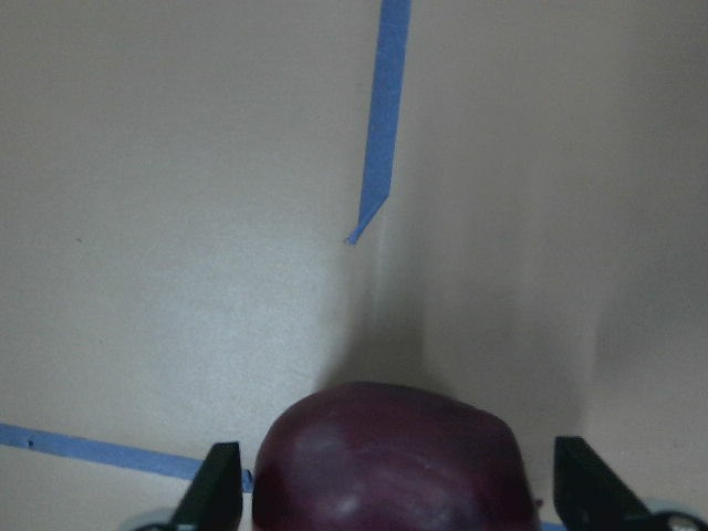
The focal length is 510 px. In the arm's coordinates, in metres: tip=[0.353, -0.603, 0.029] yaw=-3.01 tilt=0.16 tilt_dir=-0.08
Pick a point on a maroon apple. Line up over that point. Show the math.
Maroon apple: pixel (362, 456)
Where the gripper would land: (394, 450)
Gap right in the image: about -0.006 m
Gap up in the image: about 0.008 m
Image right, in the arm's axes = (cos(yaw), sin(yaw)) = (cos(-3.01), sin(-3.01)) = (-0.991, -0.131)
Image up, in the arm's axes = (-sin(yaw), cos(yaw)) = (0.131, -0.991)
Move = gap right * image right + gap up * image up = -0.006 * (-0.991, -0.131) + 0.008 * (0.131, -0.991) = (0.007, -0.007) m
Target = tip + move = (0.353, -0.603) + (0.007, -0.007) = (0.360, -0.610) m
Length of the move = sqrt(0.007^2 + (-0.007)^2) = 0.010 m
Lined up to begin with (within 0.02 m)? 0.010 < 0.02, so yes
